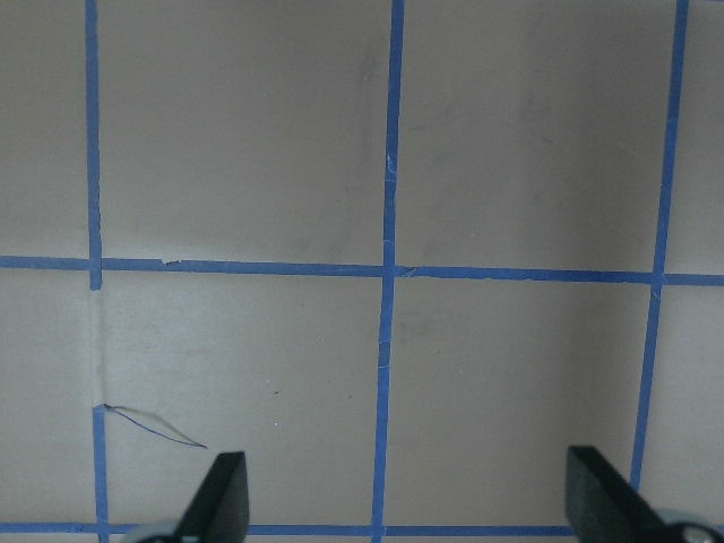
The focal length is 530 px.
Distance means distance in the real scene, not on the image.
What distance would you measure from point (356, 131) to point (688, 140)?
28.2 cm

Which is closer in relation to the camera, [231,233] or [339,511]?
[231,233]

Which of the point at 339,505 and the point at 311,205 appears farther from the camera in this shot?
the point at 339,505

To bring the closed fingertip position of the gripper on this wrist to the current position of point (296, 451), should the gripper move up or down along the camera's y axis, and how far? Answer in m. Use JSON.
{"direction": "down", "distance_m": 0.102}

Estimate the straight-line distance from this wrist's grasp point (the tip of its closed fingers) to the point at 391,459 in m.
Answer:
0.330

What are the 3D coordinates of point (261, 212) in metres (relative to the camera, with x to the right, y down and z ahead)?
(-0.085, -0.049, 0.437)

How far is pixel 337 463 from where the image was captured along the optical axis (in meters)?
0.469

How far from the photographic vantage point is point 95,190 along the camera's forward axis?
0.428 metres

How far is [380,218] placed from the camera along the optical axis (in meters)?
0.442

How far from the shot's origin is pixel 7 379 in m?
0.446

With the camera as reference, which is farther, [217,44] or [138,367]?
[138,367]

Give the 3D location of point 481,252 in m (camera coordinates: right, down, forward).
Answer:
(0.100, -0.016, 0.450)

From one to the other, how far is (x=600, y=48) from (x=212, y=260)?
1.200ft

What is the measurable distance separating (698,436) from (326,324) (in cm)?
35.7

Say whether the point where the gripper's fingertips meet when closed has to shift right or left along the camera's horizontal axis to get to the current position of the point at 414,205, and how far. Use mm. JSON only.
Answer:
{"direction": "right", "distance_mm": 30}

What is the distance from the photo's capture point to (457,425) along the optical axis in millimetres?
469

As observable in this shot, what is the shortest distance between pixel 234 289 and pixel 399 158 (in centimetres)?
17.6

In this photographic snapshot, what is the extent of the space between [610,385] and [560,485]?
10.3 cm

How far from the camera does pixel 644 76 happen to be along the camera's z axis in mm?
436

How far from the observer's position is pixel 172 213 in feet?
1.424

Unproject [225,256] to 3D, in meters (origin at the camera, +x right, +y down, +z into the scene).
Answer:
(-0.116, -0.013, 0.441)

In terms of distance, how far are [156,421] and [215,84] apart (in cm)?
28.9

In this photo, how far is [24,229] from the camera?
430 millimetres

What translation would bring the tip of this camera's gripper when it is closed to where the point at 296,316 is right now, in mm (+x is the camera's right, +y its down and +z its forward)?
(-69, -19, 290)

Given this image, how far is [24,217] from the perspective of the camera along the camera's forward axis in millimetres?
429
